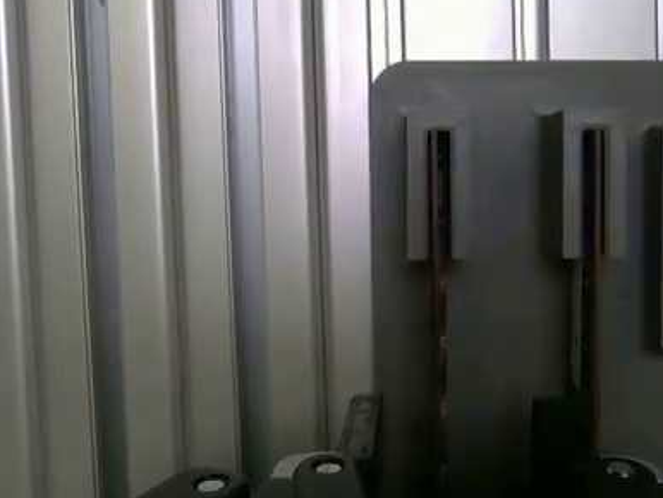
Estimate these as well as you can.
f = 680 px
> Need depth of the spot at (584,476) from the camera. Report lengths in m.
0.109 m.
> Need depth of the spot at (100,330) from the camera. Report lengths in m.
0.195 m.
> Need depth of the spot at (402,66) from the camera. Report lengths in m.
0.173 m.
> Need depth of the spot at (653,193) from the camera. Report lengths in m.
0.164 m.
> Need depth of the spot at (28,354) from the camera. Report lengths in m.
0.197 m.
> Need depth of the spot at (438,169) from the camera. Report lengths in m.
0.155 m.
